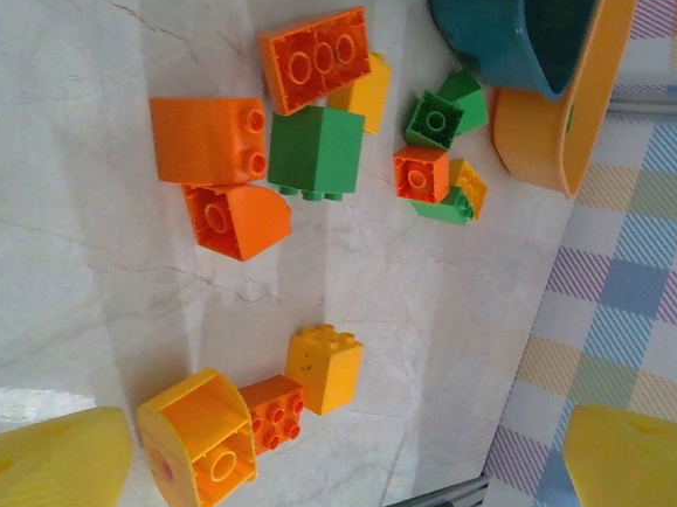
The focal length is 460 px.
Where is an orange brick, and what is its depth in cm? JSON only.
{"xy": [274, 412], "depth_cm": 23.9}
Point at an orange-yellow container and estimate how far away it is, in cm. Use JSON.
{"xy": [559, 137], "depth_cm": 37.4}
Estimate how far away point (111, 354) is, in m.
0.184
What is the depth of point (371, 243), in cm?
31.5
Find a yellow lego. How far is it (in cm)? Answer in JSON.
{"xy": [327, 366], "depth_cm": 25.5}
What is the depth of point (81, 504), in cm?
7.7
